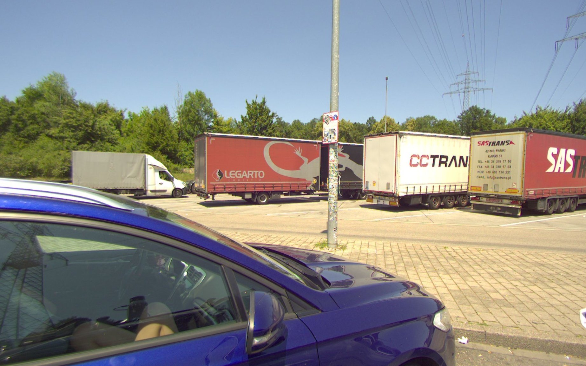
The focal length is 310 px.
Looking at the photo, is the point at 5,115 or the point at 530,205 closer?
the point at 530,205

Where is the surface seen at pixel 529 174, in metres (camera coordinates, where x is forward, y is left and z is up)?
(14.75, -11.11, 0.38)

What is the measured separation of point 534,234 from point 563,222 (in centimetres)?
477

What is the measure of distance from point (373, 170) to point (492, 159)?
18.7ft

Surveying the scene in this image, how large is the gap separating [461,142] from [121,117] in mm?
45835

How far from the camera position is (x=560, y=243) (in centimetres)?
791

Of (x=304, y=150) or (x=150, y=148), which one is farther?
(x=150, y=148)

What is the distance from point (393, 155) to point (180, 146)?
29608 millimetres

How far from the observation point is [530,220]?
13.1 metres

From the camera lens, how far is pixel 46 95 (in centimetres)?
3930

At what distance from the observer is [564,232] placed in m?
10.2

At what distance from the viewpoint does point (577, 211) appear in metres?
16.2

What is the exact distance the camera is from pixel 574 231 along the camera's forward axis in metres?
10.4

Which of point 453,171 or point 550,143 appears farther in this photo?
point 453,171

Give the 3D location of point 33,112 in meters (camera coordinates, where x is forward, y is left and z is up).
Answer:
(42.88, 35.61, 9.36)

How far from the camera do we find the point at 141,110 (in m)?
43.5

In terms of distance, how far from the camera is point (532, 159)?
1479 centimetres

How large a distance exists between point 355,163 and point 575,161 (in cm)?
1232

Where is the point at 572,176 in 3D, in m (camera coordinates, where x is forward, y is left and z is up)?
(17.10, -15.22, 0.33)

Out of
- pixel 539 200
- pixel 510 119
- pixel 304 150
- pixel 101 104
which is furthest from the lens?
pixel 101 104

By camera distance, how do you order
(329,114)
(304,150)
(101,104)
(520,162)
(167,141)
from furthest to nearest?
(101,104)
(167,141)
(304,150)
(520,162)
(329,114)

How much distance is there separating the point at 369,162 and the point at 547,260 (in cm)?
1202

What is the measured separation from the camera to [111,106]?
1931 inches
